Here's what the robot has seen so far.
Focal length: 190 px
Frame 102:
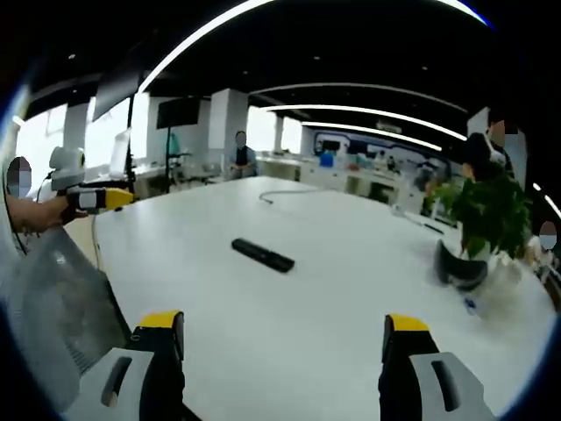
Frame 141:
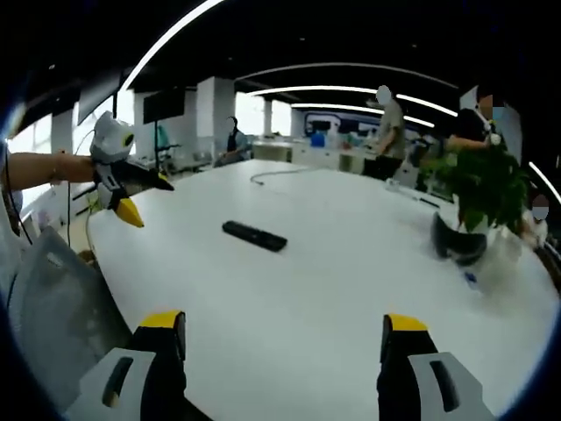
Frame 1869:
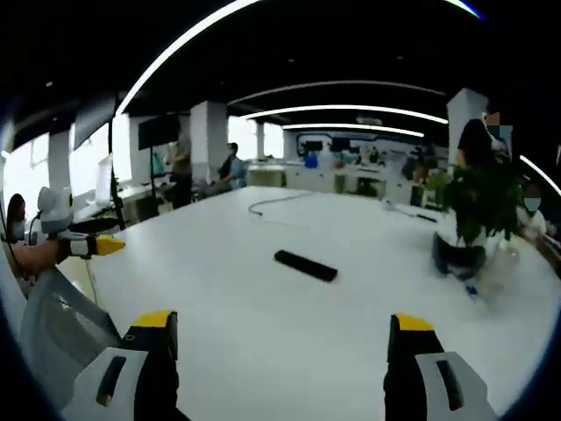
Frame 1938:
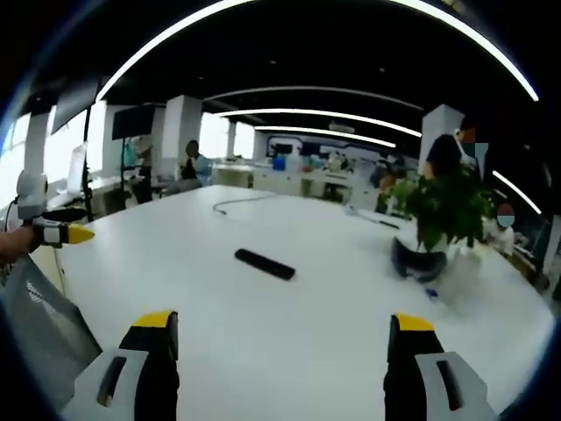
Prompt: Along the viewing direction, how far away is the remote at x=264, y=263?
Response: 403 mm

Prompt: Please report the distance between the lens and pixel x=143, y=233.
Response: 469 mm

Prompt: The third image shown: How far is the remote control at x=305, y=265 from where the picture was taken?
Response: 388 mm

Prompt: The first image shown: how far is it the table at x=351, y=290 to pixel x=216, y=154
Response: 4052 mm

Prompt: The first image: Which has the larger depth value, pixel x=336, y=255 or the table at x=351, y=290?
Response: pixel x=336, y=255

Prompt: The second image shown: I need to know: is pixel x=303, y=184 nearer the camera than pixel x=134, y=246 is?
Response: no

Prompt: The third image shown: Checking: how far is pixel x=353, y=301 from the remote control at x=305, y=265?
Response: 132 mm

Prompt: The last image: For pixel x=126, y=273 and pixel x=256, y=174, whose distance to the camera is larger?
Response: pixel x=256, y=174

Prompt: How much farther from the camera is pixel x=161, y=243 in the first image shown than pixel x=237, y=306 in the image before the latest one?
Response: 102 mm

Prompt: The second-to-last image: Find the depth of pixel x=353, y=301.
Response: 290 mm

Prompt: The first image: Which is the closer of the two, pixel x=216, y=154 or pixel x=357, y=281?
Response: pixel x=357, y=281

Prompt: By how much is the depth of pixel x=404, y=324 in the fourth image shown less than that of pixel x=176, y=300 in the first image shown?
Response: 167 mm

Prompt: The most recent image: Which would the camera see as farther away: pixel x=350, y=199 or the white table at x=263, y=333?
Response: pixel x=350, y=199

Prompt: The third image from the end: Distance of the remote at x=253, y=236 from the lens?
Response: 369 mm

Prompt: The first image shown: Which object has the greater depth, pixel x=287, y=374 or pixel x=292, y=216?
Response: pixel x=292, y=216

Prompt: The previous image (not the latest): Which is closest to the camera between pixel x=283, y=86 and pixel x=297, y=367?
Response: pixel x=297, y=367

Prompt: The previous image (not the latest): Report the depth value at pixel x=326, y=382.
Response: 158 mm

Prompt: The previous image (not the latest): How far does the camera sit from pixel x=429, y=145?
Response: 3151 mm

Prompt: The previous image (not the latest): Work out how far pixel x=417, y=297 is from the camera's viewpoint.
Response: 269 mm

